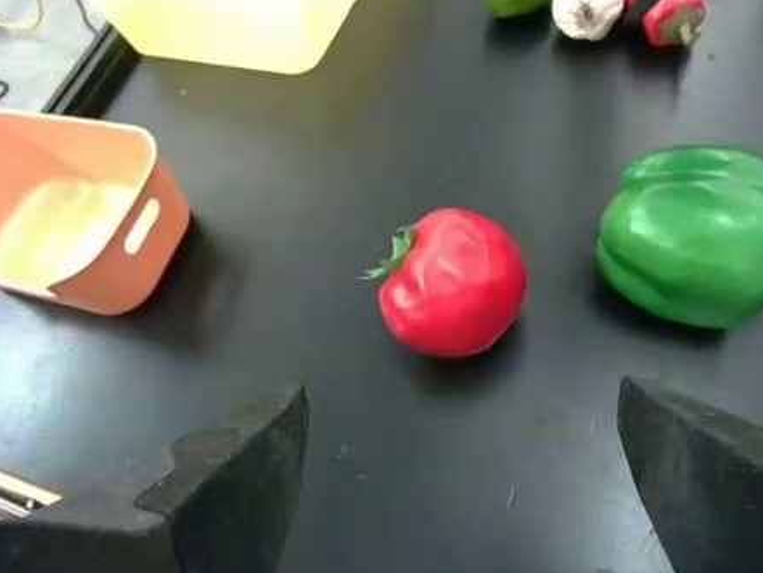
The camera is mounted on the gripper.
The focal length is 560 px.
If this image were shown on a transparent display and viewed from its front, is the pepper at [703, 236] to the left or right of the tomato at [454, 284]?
Right
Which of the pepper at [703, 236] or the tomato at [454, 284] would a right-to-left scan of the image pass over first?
The pepper
